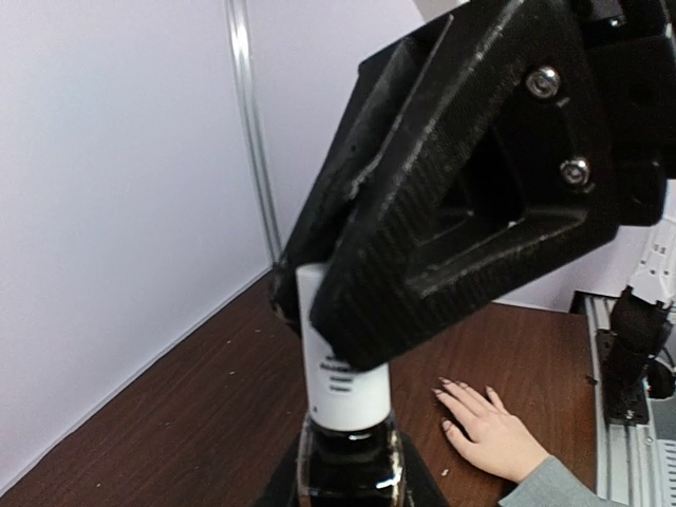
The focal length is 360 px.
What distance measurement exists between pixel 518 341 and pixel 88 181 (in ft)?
2.445

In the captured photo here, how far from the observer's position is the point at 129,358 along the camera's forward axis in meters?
0.559

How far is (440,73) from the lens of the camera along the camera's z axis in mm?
57

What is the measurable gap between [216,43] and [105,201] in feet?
1.371

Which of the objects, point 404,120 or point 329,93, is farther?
point 329,93

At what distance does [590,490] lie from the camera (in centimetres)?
25.0

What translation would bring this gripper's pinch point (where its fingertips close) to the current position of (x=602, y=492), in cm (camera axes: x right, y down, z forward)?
(28.2, 20.0, 17.4)

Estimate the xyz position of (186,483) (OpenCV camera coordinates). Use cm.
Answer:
(-20.0, 27.2, 35.5)

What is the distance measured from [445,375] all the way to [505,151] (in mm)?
470

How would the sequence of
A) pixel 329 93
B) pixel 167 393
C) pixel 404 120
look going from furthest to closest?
1. pixel 329 93
2. pixel 167 393
3. pixel 404 120

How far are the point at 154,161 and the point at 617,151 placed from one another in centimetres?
67.7

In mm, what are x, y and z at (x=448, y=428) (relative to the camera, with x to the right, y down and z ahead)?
(123, 200, 391)

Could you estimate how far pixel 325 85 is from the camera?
25.76 inches

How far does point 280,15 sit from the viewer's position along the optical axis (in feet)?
2.033

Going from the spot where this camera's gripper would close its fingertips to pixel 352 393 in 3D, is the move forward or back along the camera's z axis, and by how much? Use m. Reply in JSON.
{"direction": "back", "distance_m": 0.032}

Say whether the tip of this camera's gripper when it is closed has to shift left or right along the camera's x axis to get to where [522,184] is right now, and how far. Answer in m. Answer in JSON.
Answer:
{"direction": "right", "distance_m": 0.039}

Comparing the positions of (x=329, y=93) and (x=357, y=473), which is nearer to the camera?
(x=357, y=473)

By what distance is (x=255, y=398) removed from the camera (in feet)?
1.594

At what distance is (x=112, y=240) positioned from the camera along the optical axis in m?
0.515

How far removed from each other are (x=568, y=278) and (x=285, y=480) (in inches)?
27.28

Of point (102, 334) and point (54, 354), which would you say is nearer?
point (54, 354)

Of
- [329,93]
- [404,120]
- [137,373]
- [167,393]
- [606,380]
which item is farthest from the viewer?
[329,93]

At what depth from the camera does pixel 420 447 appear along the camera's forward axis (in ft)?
1.265

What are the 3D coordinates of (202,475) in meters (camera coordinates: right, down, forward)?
(-0.181, 0.264, 0.366)

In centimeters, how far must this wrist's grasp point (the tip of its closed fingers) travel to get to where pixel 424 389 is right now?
41.0

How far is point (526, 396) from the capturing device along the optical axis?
424 millimetres

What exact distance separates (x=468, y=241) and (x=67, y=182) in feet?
1.951
